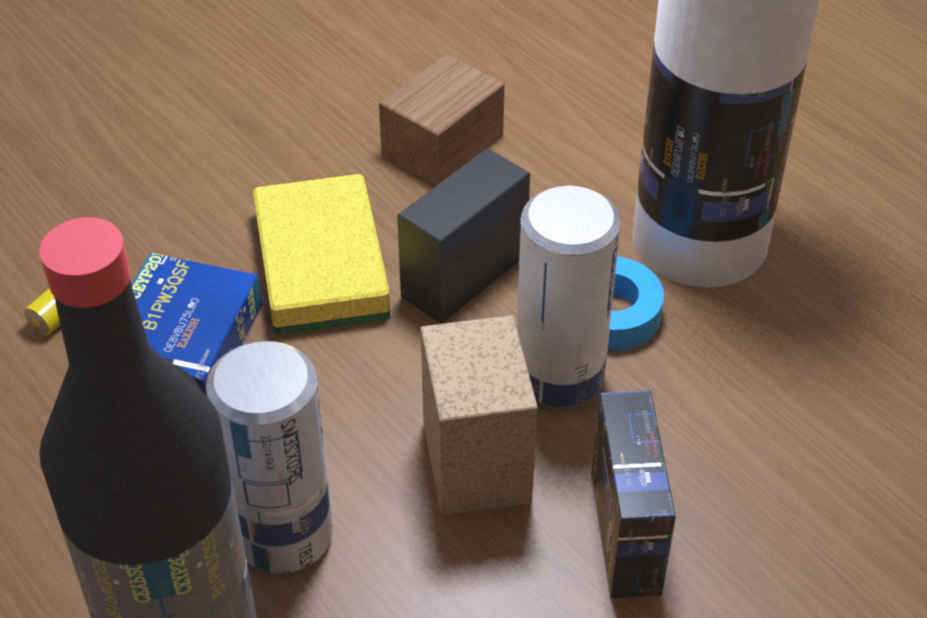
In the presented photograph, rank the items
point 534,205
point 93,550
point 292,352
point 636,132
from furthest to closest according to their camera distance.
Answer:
point 636,132, point 534,205, point 292,352, point 93,550

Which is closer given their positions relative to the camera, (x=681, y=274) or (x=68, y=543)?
(x=68, y=543)

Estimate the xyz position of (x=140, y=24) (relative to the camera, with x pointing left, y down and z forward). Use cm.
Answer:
(24.3, -21.4, 114.7)

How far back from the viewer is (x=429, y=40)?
1.134m

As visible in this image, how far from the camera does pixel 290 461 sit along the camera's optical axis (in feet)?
2.439

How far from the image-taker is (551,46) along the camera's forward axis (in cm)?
112.9

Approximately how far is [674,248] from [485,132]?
0.170 metres

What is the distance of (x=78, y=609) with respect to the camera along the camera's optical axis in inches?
31.44

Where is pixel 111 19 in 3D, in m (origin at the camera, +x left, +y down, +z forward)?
(0.266, -0.219, 1.151)

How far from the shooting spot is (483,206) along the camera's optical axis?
2.968 feet

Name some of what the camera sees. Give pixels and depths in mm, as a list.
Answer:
- sponge [321,255]: 943 mm
- box [462,234]: 901 mm

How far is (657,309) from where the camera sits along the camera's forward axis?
0.921m

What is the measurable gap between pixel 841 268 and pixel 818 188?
2.99 inches

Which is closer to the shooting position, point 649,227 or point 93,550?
point 93,550

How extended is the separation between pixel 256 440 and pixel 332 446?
0.150 metres

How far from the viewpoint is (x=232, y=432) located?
72.6 centimetres

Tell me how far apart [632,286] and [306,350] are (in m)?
0.204

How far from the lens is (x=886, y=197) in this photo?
3.335 ft
